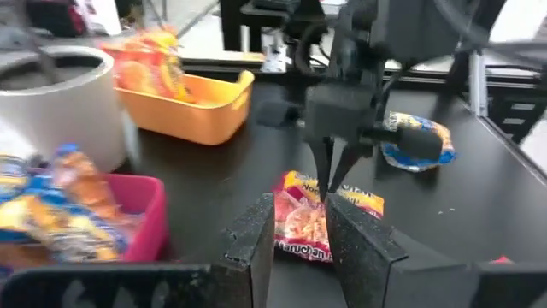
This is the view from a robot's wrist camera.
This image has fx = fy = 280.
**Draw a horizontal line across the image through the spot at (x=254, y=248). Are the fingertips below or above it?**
above

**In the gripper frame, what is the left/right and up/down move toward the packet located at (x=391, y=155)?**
right by 162 millimetres; down by 83 millimetres

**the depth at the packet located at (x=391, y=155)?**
412 millimetres

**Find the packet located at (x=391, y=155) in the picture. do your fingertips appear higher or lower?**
lower

